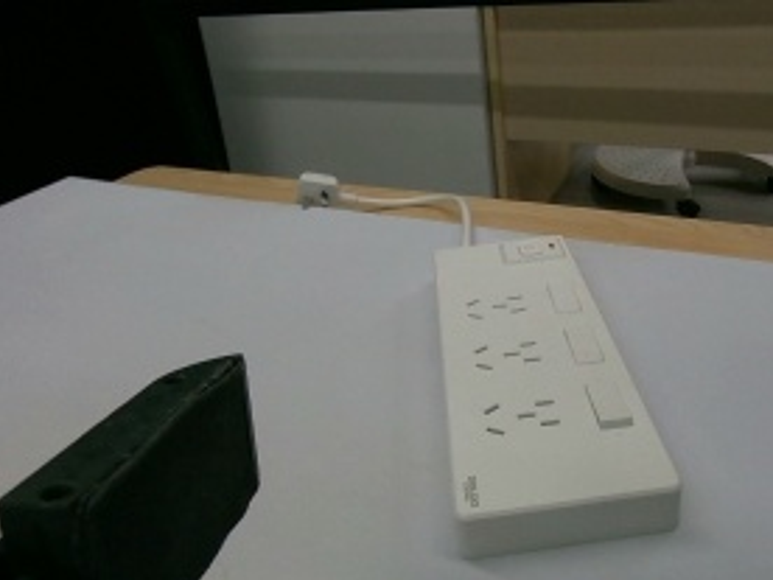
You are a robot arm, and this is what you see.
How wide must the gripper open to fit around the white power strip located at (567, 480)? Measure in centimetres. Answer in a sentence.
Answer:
A grasp on the white power strip located at (567, 480) requires a jaw opening of about 8.3 centimetres.
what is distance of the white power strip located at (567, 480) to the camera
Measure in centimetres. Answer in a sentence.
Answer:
From where the picture was taken, the white power strip located at (567, 480) is about 23.2 centimetres away.
